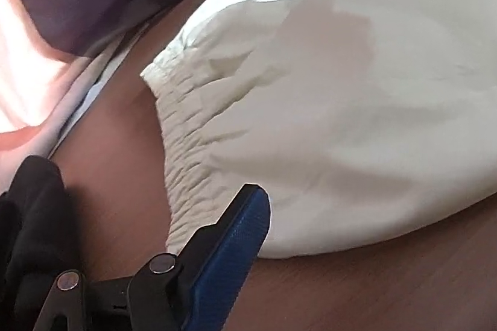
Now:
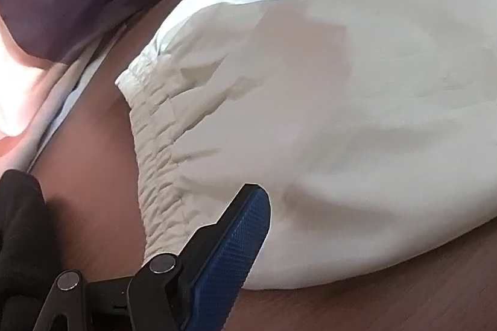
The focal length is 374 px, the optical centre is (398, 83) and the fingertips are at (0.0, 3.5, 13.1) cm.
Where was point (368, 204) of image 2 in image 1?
[390, 172]
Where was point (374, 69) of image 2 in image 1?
[394, 60]
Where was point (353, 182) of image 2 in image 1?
[376, 153]
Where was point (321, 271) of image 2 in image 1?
[345, 237]
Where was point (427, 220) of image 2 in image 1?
[441, 192]
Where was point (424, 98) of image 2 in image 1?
[440, 82]
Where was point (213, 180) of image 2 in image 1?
[241, 158]
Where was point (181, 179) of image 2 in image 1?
[210, 158]
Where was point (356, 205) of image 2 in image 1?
[377, 177]
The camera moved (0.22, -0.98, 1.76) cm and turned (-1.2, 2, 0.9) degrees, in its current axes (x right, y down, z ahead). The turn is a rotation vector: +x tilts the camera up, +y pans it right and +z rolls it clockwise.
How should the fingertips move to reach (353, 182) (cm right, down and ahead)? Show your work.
In image 1: (376, 153)
Lens distortion: too large to triangulate
Depth ≈ 14.4 cm
Right of the camera = (x - centre x) × depth / focal length = (353 - 398) × 14.4 / 374 = -1.7 cm
Down from the camera = (y - centre y) × depth / focal length = (182 - 83) × 14.4 / 374 = 3.8 cm
From the fingertips = (right, down, depth) - fingertips = (-1.7, 3.8, 14.4) - (0.0, 3.5, 13.1) = (-1.7, 0.3, 1.3) cm
Would the fingertips close on that exact spot? maybe
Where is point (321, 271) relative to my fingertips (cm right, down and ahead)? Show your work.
In image 1: (345, 237)
Lens distortion: too large to triangulate
Depth ≈ 13.4 cm
Right of the camera ≈ -3.1 cm
Down from the camera ≈ 7.5 cm
From the fingertips = (right, down, depth) - fingertips = (-3.1, 7.5, 13.4) - (0.0, 3.5, 13.1) = (-3.1, 4.0, 0.3) cm
Would the fingertips close on that exact spot? no
